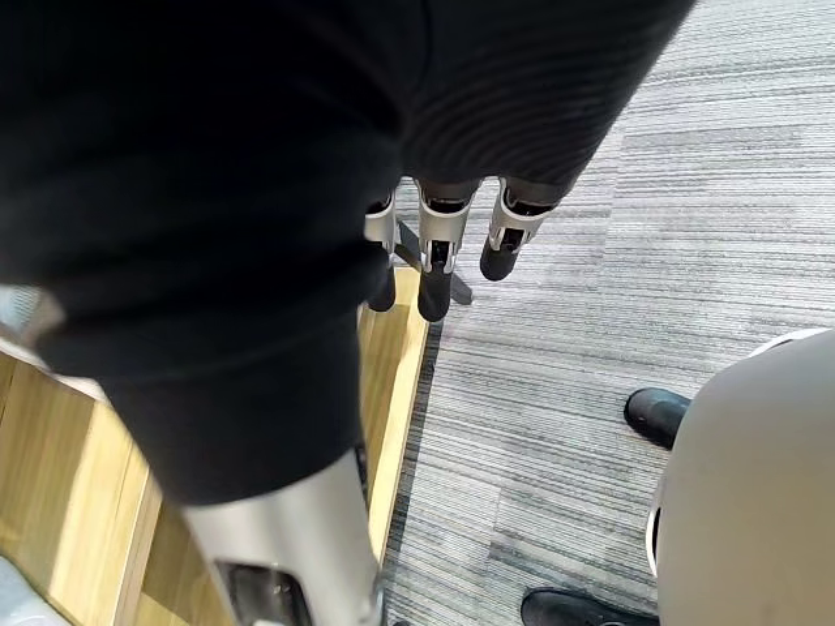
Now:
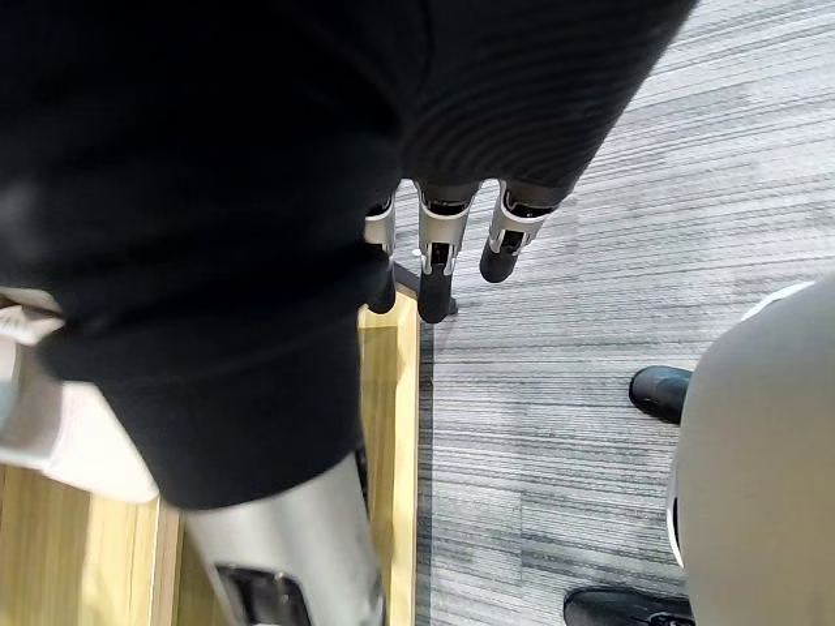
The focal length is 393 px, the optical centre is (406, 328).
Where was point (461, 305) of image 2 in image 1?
[476, 297]
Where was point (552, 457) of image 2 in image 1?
[537, 459]
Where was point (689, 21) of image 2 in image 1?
[756, 52]
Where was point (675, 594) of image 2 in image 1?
[632, 608]
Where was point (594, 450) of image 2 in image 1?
[579, 459]
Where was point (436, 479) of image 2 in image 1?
[421, 461]
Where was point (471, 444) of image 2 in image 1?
[461, 433]
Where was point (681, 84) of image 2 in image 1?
[737, 114]
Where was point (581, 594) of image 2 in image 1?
[541, 593]
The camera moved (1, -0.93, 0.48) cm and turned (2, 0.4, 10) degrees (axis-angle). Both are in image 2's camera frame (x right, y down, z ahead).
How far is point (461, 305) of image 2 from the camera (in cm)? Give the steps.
Match in image 1: (476, 297)
Lens distortion: small
Corrected for the turn = (476, 297) rotated by (-2, -0.4, -10) degrees = (468, 299)
Shift in x = 468 - 461 = 7 px, too small to triangulate
Depth by eye: about 62.5 cm
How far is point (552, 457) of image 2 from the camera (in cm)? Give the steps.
Match in image 1: (537, 459)
Lens distortion: small
Corrected for the turn = (537, 459) rotated by (-2, -0.4, -10) degrees = (558, 449)
Shift in y = 449 - 457 = -8 px, too small to triangulate
Depth by eye: about 53.8 cm
